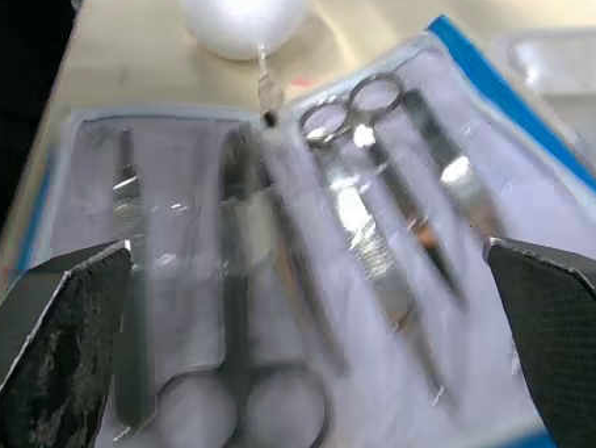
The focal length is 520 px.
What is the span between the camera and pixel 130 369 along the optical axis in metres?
0.136

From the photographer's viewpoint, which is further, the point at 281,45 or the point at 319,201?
the point at 281,45

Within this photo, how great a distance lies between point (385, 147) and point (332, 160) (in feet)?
0.067

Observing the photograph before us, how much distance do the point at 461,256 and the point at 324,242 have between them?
0.142 feet

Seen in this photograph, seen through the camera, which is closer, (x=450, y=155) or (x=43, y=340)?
(x=43, y=340)

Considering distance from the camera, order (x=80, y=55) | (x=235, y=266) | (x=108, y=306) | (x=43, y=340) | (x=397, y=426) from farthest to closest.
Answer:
(x=80, y=55)
(x=235, y=266)
(x=397, y=426)
(x=108, y=306)
(x=43, y=340)

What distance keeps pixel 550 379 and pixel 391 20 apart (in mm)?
288

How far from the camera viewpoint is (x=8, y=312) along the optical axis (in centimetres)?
6.4

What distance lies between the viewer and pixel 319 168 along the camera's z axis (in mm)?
199

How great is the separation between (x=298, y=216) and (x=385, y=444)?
8.2 cm

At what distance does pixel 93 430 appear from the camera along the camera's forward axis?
0.252ft

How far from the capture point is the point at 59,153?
203 mm

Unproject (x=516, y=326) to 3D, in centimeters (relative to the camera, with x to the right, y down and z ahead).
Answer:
(3.8, 1.8, 9.3)

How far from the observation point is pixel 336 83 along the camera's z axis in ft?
0.797

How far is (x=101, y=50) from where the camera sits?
0.908ft

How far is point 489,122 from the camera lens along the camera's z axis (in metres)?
0.181

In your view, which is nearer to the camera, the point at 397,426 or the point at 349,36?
the point at 397,426

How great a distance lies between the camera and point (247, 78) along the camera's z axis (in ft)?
0.866

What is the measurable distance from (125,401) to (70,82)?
180 millimetres

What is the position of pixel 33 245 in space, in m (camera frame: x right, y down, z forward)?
(-0.089, 0.007, 0.166)

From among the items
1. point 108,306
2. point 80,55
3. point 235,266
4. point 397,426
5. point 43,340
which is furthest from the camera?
point 80,55

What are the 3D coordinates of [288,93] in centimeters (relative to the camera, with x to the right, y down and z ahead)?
(-0.5, -6.3, 25.1)
